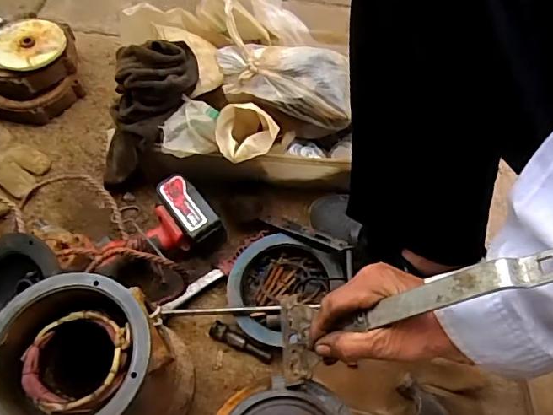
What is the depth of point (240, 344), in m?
0.632
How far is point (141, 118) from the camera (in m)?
0.660
